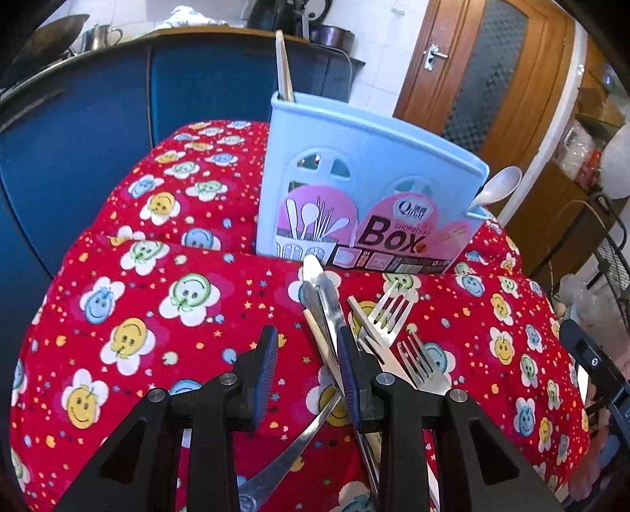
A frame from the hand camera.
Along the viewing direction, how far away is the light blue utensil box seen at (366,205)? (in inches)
around 5.7 inches
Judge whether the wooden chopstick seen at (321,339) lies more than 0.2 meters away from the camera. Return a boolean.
false
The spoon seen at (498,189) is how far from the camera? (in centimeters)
around 16.7 centimeters
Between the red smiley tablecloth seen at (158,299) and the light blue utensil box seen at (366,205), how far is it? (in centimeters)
around 14.9 centimeters
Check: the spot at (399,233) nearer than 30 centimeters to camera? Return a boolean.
true
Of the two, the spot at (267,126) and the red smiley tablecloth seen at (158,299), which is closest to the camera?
the red smiley tablecloth seen at (158,299)
